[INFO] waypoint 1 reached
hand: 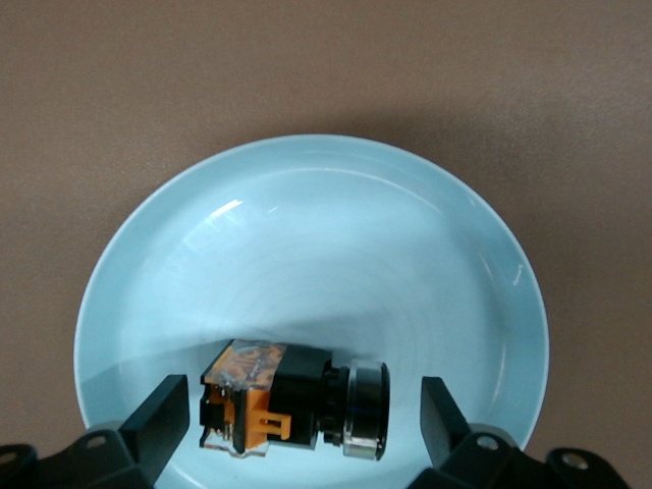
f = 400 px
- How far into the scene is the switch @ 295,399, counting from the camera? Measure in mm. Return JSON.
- {"result_mm": 137}
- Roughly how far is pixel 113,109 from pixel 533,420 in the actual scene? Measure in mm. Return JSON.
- {"result_mm": 207}
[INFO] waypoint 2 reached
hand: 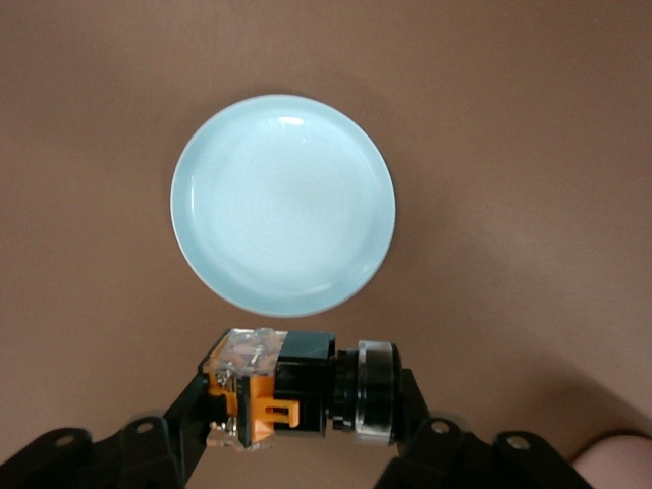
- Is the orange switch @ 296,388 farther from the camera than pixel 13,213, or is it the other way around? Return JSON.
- {"result": "pixel 13,213"}
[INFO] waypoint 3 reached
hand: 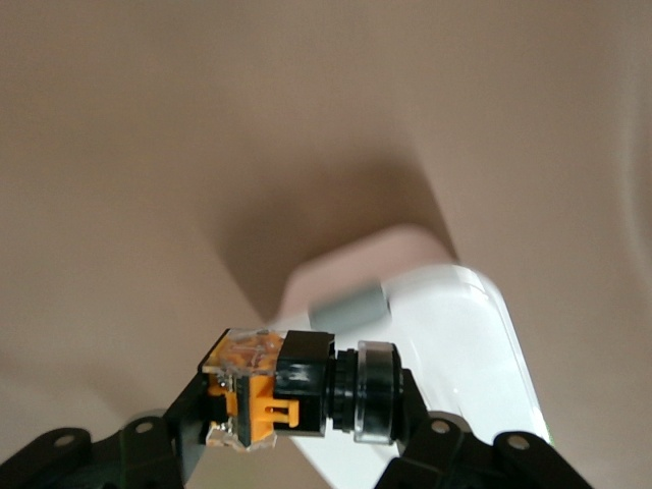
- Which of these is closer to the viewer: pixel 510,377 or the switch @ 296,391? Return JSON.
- {"result": "switch @ 296,391"}
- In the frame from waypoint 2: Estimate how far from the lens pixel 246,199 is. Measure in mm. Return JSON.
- {"result_mm": 336}
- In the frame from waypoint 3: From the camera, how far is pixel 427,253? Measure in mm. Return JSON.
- {"result_mm": 375}
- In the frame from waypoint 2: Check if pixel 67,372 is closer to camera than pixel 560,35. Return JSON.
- {"result": false}
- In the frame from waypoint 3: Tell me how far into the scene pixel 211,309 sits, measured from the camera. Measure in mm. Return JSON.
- {"result_mm": 507}
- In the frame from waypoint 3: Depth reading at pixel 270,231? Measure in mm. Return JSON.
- {"result_mm": 455}
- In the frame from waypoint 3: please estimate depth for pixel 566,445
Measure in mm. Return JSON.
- {"result_mm": 642}
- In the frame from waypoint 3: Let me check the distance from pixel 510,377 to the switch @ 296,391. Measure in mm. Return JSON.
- {"result_mm": 297}
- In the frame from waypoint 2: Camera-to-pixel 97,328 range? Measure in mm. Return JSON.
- {"result_mm": 377}
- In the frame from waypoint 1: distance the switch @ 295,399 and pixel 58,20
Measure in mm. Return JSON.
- {"result_mm": 162}
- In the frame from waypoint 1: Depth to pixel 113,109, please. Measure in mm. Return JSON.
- {"result_mm": 150}
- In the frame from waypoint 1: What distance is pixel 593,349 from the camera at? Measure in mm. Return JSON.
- {"result_mm": 178}
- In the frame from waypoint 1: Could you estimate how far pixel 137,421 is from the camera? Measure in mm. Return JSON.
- {"result_mm": 117}
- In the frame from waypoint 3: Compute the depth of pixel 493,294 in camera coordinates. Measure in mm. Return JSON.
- {"result_mm": 319}
